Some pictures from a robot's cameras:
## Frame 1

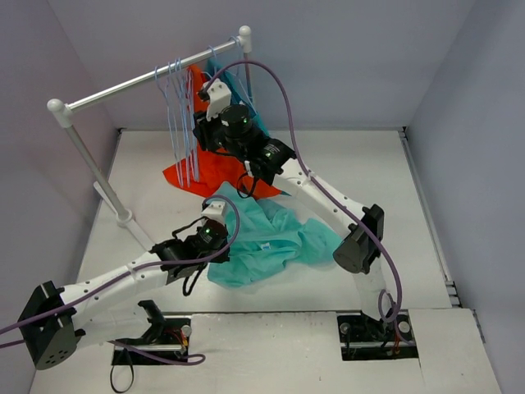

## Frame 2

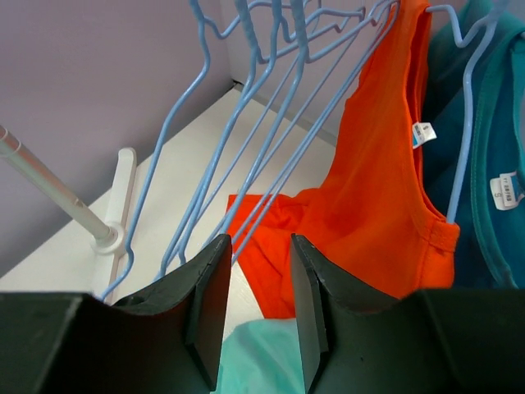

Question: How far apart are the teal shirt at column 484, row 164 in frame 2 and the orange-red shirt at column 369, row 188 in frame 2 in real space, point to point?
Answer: 9.5 centimeters

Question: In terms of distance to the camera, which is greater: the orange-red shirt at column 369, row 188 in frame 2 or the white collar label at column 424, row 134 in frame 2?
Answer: the orange-red shirt

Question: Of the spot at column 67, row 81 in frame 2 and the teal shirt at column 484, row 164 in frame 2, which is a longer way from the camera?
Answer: the spot at column 67, row 81 in frame 2

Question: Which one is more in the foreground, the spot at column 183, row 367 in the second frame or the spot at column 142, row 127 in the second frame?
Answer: the spot at column 183, row 367 in the second frame

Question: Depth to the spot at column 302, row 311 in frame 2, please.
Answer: 11.4 centimeters

